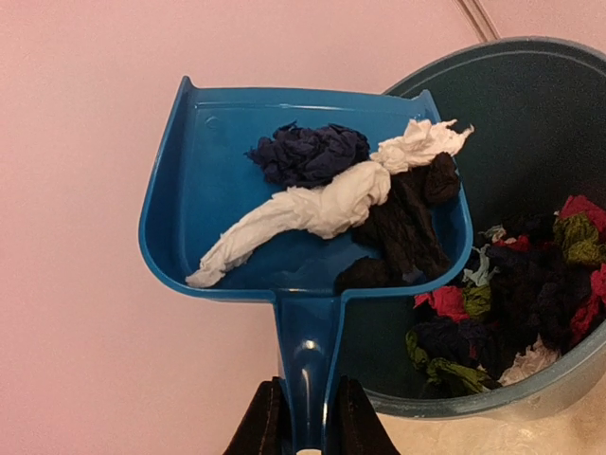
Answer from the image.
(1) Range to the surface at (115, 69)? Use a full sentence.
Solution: From the look of it, the surface at (115, 69) is 29.9 cm from the camera.
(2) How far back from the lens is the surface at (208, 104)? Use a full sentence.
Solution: The distance between the lens and the surface at (208, 104) is 15.1 cm.
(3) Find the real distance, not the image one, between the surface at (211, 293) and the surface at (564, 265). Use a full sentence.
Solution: The segment joining the surface at (211, 293) and the surface at (564, 265) has a length of 22.7 cm.
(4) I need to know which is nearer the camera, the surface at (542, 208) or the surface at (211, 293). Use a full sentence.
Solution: In this photo, of the surface at (542, 208) and the surface at (211, 293), the one closer to the camera is the surface at (211, 293).
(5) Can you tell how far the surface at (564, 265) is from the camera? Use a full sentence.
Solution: In camera coordinates, the surface at (564, 265) has a depth of 18.3 cm.
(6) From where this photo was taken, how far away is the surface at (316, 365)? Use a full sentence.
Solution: From where the picture was taken, the surface at (316, 365) is about 8.6 cm away.
